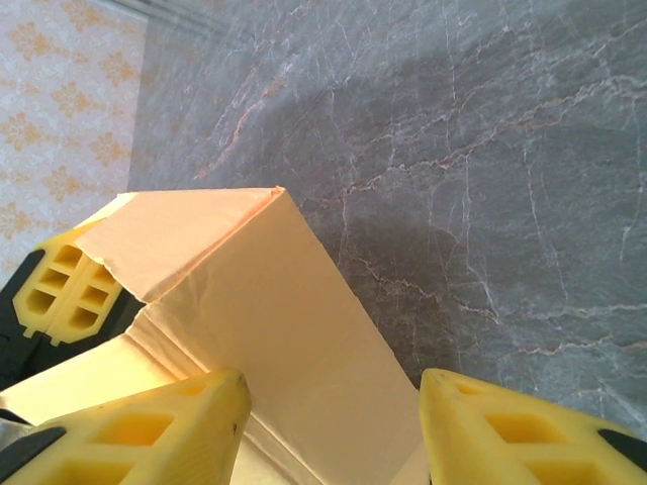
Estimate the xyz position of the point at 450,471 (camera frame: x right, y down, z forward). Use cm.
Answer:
(2.3, 4.3, 7.2)

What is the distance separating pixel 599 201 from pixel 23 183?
0.78 metres

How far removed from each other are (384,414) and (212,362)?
6.0 cm

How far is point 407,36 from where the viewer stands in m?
0.17

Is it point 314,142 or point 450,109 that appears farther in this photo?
point 314,142

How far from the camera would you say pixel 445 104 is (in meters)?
0.15

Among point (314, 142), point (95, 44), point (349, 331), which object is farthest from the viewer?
point (95, 44)

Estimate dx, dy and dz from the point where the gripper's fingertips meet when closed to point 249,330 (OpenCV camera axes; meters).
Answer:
(-0.019, -0.013, 0.001)

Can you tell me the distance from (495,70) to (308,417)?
0.425 feet

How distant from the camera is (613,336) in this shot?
4.10 inches

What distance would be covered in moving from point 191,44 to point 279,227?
1.411ft

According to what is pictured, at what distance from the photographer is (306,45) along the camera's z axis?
242mm

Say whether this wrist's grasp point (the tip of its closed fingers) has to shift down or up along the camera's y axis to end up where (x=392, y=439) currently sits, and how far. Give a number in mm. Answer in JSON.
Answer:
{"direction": "down", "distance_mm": 27}

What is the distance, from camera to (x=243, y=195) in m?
0.11

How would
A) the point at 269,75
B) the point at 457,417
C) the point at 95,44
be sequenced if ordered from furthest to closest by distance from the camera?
the point at 95,44
the point at 269,75
the point at 457,417

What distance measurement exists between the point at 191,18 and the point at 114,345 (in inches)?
18.60

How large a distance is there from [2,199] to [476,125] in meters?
0.74

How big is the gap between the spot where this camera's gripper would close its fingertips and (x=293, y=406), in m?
0.01

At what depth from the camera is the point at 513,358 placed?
0.12 metres

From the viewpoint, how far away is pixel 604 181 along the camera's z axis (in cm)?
10.9

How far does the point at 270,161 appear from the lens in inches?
10.52

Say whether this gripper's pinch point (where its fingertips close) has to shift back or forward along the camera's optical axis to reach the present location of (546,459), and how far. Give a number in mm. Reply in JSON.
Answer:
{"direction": "back", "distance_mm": 36}

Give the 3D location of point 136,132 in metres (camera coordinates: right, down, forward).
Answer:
(-0.314, -0.175, 0.648)

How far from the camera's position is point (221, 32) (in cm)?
36.6

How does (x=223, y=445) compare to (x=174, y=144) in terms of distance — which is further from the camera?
(x=174, y=144)

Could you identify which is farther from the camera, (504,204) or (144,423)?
(504,204)

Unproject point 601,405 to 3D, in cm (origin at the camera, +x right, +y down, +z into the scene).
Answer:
(7.3, 4.5, 10.5)
